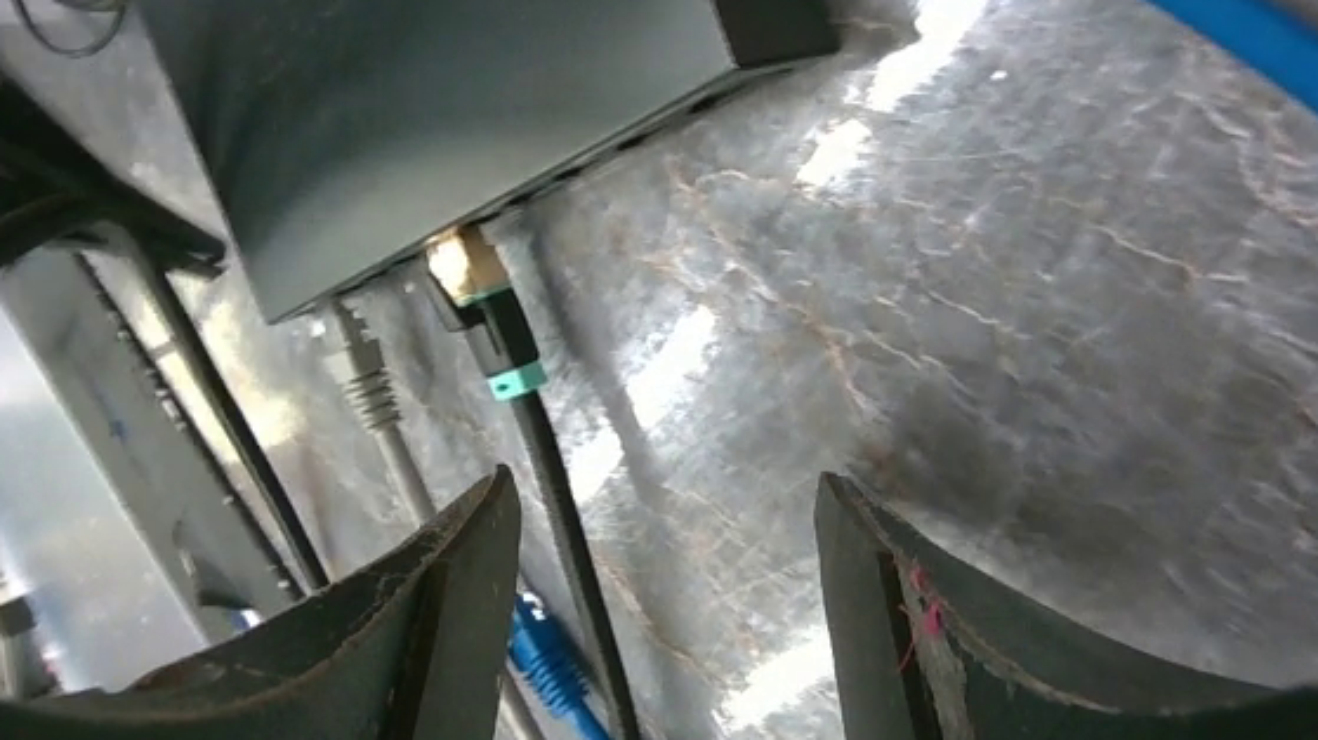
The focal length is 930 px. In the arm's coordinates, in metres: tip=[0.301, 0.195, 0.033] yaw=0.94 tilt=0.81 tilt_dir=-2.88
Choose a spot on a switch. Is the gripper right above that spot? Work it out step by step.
Switch: pixel (449, 17)
Going straight down, the gripper lands at: (758, 444)
Error right in the image ≈ -0.044 m
Error up in the image ≈ 0.073 m
Image right, in the arm's axes = (cos(yaw), sin(yaw)) = (cos(0.94), sin(0.94)) = (0.590, 0.808)
Image up, in the arm's axes = (-sin(yaw), cos(yaw)) = (-0.808, 0.590)
Move = error right × image right + error up × image up = -0.044 × (0.590, 0.808) + 0.073 × (-0.808, 0.590) = (-0.085, 0.008) m
New position = tip + move = (0.301, 0.195) + (-0.085, 0.008) = (0.216, 0.203) m
Distance to move = √((-0.085)² + 0.008²) = 0.085 m
Lined up (within 0.02 m)? 0.085 ≥ 0.02, so no
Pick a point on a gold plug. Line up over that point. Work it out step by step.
Gold plug: pixel (475, 283)
Going straight down, the gripper lands at: (758, 444)
Error right in the image ≈ -0.056 m
Error up in the image ≈ 0.025 m
Image right, in the arm's axes = (cos(yaw), sin(yaw)) = (cos(0.94), sin(0.94)) = (0.590, 0.808)
Image up, in the arm's axes = (-sin(yaw), cos(yaw)) = (-0.808, 0.590)
Move = error right × image right + error up × image up = -0.056 × (0.590, 0.808) + 0.025 × (-0.808, 0.590) = (-0.053, -0.030) m
New position = tip + move = (0.301, 0.195) + (-0.053, -0.030) = (0.248, 0.165) m
Distance to move = √((-0.053)² + (-0.030)²) = 0.061 m
Lined up before moving (within 0.02 m)? 0.061 ≥ 0.02, so no
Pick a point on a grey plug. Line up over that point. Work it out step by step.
Grey plug: pixel (361, 378)
Going straight down, the gripper lands at: (758, 444)
Error right in the image ≈ -0.107 m
Error up in the image ≈ -0.010 m, after correcting for the viewing angle (in raw pixels, the point is above the landing spot)
Image right, in the arm's axes = (cos(yaw), sin(yaw)) = (cos(0.94), sin(0.94)) = (0.590, 0.808)
Image up, in the arm's axes = (-sin(yaw), cos(yaw)) = (-0.808, 0.590)
Move = error right × image right + error up × image up = -0.107 × (0.590, 0.808) + (-0.010) × (-0.808, 0.590) = (-0.055, -0.092) m
New position = tip + move = (0.301, 0.195) + (-0.055, -0.092) = (0.246, 0.103) m
Distance to move = √((-0.055)² + (-0.092)²) = 0.107 m
Lined up before moving (within 0.02 m)? 0.107 ≥ 0.02, so no
